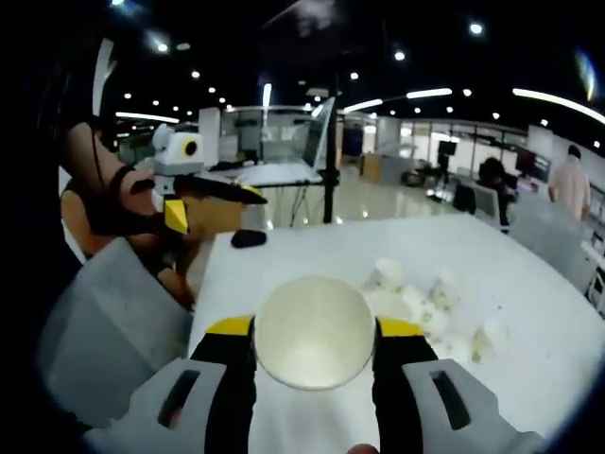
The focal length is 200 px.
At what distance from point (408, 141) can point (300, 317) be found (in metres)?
6.385

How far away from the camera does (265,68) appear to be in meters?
3.246

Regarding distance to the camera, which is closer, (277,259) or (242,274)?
(242,274)

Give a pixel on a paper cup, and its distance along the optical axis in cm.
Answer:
(314,333), 9.5 cm

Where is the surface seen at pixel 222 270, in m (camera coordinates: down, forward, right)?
(0.089, 0.400, -0.196)

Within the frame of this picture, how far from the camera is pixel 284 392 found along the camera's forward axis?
0.182 m

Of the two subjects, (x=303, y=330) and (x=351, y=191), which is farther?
(x=351, y=191)

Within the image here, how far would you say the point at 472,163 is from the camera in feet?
13.111

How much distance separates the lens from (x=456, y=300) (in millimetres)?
258

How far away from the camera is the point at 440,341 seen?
18.4 cm

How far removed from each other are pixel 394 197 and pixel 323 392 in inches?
172.47

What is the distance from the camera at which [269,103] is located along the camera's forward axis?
207.05 inches

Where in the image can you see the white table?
[530,273]

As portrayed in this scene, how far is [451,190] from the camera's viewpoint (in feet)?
13.333

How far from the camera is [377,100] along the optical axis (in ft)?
15.040

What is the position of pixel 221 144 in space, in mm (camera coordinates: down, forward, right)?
(-2645, 5335, -2805)

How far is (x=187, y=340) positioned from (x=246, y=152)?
20.480 ft

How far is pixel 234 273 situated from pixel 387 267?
0.299 meters

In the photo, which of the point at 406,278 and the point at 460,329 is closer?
the point at 460,329
